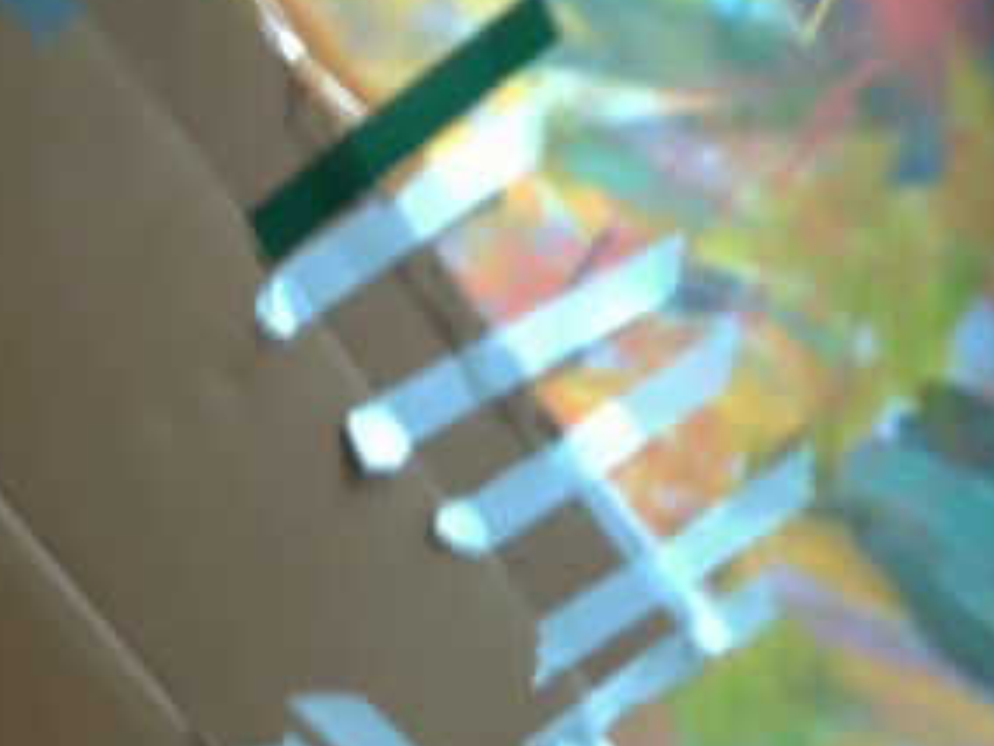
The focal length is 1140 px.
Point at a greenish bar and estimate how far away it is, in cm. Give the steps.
Pixel: (519, 36)
Edges: (261, 239), (547, 13)
Apparent span = √((547 − 261)² + (239 − 13)²) = 365 px
True span ≈ 31.4 cm
Depth = focal length × true span ÷ apparent span = 1140 × 31.4 ÷ 365 = 98.1 cm
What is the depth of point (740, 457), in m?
1.051
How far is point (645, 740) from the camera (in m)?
1.077
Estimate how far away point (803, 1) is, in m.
1.006
